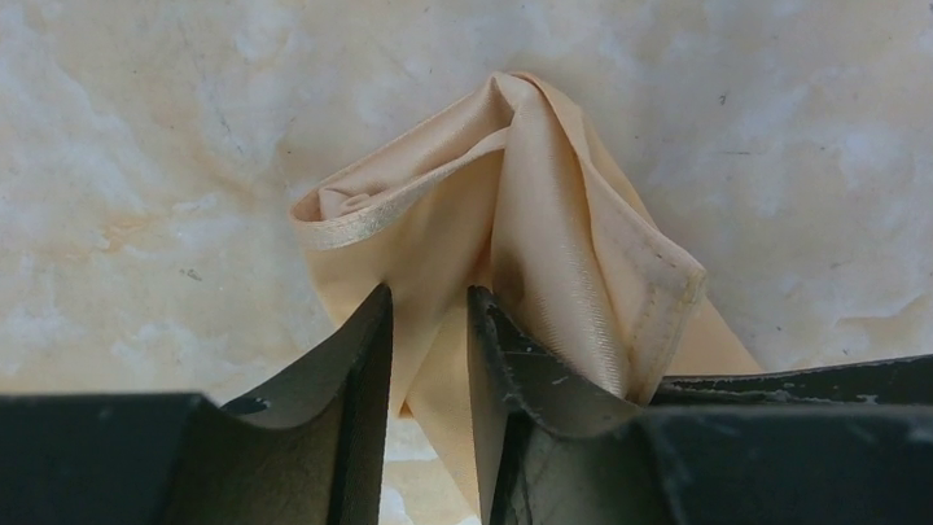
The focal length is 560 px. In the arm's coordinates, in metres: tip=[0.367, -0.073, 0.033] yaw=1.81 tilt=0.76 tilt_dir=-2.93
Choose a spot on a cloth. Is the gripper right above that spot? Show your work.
Cloth: at (491, 202)
Going straight down, the gripper lands at: (430, 300)
Offset right in the image ≈ 0.016 m
Offset up in the image ≈ 0.026 m
Image right, in the arm's axes = (cos(yaw), sin(yaw)) = (cos(1.81), sin(1.81)) = (-0.237, 0.972)
Image up, in the arm's axes = (-sin(yaw), cos(yaw)) = (-0.972, -0.237)
Move = offset right × image right + offset up × image up = 0.016 × (-0.237, 0.972) + 0.026 × (-0.972, -0.237) = (-0.029, 0.009) m
Goal = tip + move = (0.367, -0.073) + (-0.029, 0.009) = (0.338, -0.064) m
Distance to move = √((-0.029)² + 0.009²) = 0.030 m
Lined up (within 0.02 m)? 0.030 ≥ 0.02, so no
